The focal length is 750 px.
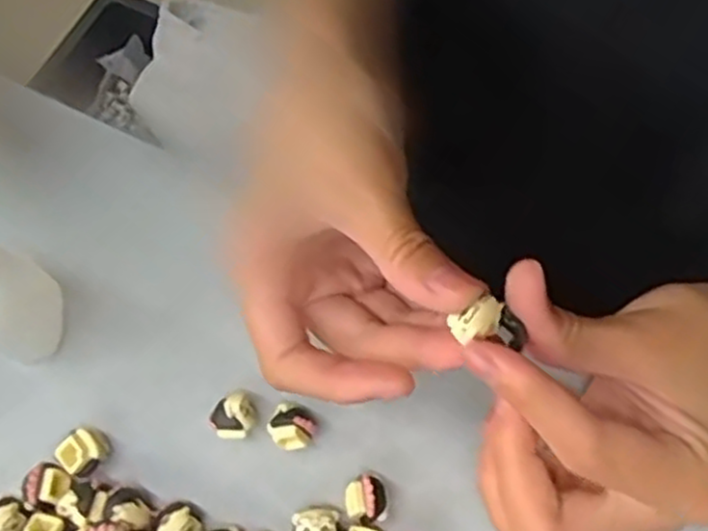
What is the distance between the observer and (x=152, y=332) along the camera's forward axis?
0.997 feet

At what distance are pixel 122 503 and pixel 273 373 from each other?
3.05 inches

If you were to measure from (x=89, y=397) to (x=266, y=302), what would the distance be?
9.6cm

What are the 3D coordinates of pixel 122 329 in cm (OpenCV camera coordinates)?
(-9.3, 2.6, 30.6)

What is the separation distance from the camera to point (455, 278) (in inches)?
8.57

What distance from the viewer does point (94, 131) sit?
34.4 cm

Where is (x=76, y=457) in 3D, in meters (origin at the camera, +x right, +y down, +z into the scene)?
(-0.100, 0.069, 0.274)

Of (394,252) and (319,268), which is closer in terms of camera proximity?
(394,252)

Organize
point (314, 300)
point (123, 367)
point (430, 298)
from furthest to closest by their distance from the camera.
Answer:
point (123, 367) → point (314, 300) → point (430, 298)

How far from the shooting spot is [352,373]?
0.231 meters

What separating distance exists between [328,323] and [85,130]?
6.43 inches

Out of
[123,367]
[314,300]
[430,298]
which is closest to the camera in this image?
[430,298]

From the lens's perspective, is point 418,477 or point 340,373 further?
point 418,477

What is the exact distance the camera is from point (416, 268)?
223 mm

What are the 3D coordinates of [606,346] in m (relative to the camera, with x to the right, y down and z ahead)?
(0.076, 0.025, 0.227)

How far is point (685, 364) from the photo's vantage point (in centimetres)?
22.6

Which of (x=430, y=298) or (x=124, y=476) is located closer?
(x=430, y=298)

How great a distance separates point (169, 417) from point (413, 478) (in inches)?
3.76

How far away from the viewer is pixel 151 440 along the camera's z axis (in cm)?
28.7

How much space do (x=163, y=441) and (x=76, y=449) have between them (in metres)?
0.030

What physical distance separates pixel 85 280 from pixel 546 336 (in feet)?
0.634

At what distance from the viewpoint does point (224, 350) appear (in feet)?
0.984

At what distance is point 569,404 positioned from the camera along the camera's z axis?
0.203m
